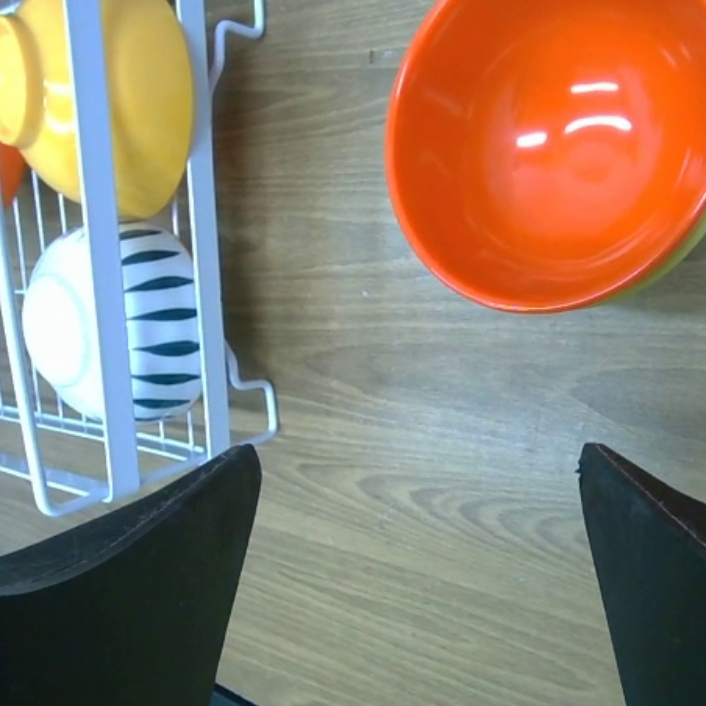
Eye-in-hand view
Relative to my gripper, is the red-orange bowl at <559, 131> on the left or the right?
Right

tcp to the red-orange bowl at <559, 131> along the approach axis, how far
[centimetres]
Approx. 11.5 cm

